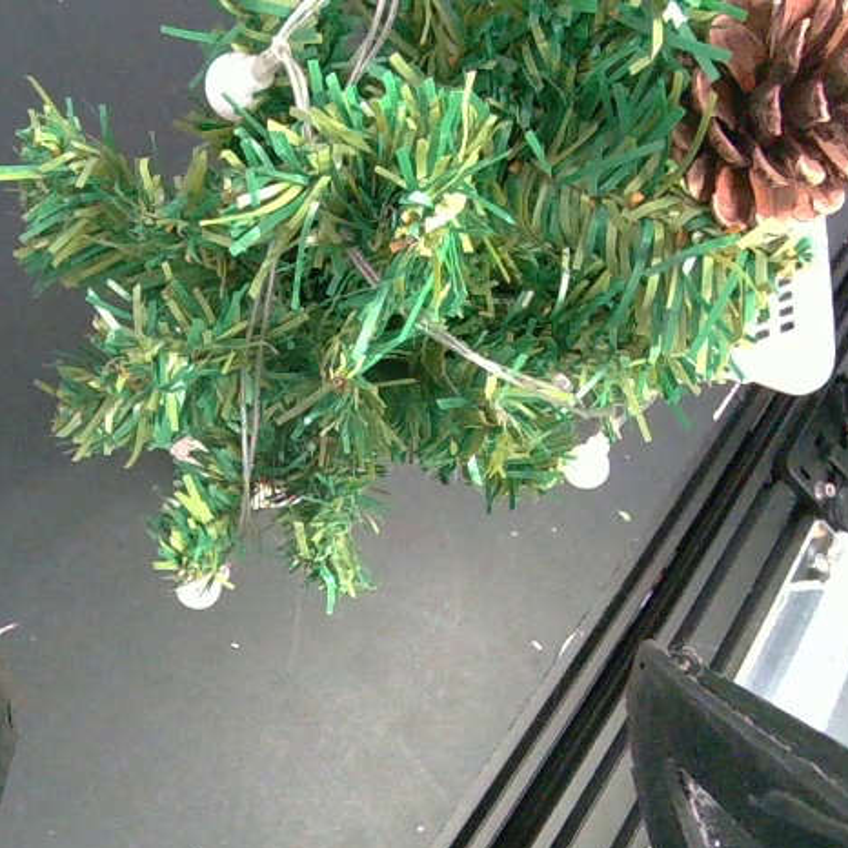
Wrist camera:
**To reach the branches near <428, 273>, how far do I go left or right, up or down, forward or back?
1. 18 millimetres to the right, then 42 millimetres up, then 59 millimetres forward
2. 18 millimetres to the right, then 42 millimetres down, then 59 millimetres forward**
1

